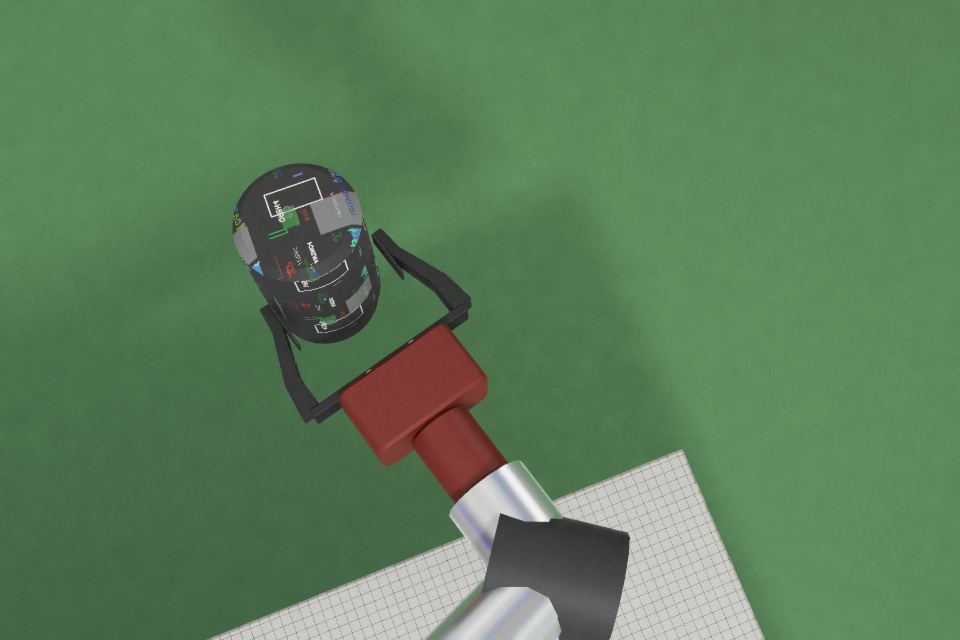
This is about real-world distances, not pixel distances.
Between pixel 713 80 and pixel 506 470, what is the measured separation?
1124 millimetres

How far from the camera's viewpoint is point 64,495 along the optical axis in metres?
1.587

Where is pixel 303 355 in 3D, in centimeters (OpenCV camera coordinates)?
(-24.5, 4.9, 162.9)

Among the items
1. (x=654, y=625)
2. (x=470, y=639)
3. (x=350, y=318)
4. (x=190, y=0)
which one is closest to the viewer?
(x=470, y=639)

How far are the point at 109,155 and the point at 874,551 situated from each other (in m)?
1.199

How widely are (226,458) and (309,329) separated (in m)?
0.823

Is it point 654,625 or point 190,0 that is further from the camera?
point 190,0

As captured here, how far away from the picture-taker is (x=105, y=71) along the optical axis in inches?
67.83

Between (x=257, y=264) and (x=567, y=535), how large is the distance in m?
0.257

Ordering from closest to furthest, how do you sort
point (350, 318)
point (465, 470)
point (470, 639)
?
point (470, 639), point (465, 470), point (350, 318)

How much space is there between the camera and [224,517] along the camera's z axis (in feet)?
5.184

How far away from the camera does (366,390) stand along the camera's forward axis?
0.757 meters

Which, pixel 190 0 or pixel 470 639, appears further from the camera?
pixel 190 0

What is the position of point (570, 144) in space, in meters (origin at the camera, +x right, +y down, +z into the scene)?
(0.131, -0.253, 1.695)

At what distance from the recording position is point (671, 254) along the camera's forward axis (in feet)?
5.442

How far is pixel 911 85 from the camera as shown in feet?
5.623

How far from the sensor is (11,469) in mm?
1595

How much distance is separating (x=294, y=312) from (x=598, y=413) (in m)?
0.871

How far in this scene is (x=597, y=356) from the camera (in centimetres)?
162.7

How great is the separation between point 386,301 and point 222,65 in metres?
0.434

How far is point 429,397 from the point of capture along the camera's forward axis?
2.475ft

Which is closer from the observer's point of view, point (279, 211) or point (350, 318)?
point (279, 211)

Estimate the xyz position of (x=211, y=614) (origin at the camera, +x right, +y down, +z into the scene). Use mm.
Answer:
(-355, 389, 1552)
